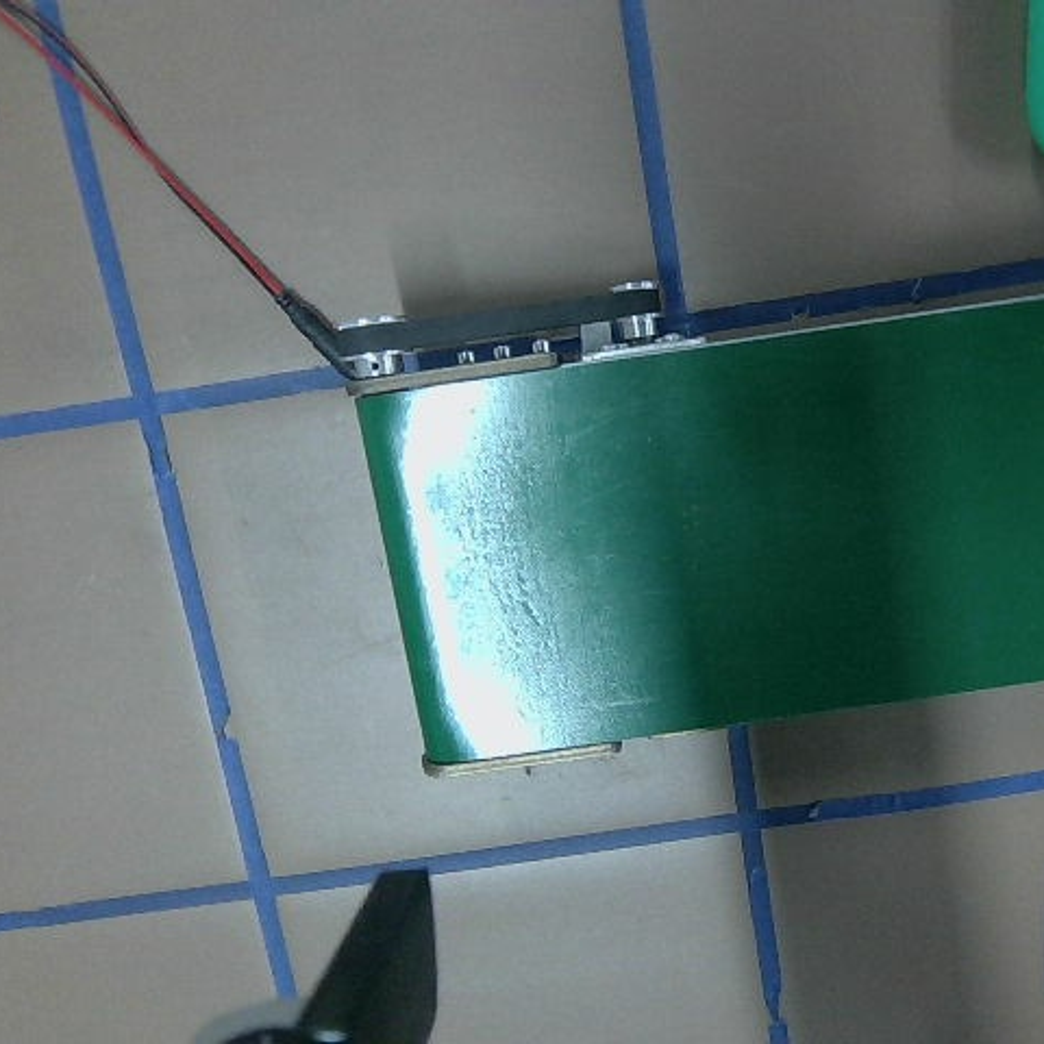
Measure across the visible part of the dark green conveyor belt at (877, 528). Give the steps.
Actual size ≈ 14.7 cm
Endpoints: (849, 327), (902, 699)
Size in the image = √((902 − 849)² + (699 − 327)²) = 376 px
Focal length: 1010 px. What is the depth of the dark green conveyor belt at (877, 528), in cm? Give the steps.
Depth = focal length × actual size ÷ size in the image = 1010 × 14.7 ÷ 376 = 39.5 cm
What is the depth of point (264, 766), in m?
0.48
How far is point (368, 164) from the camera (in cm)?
42.9
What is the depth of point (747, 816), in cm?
48.8
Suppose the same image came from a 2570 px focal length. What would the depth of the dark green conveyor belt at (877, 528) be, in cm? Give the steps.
Depth = focal length × actual size ÷ size in the image = 2570 × 14.7 ÷ 376 = 100.5 cm
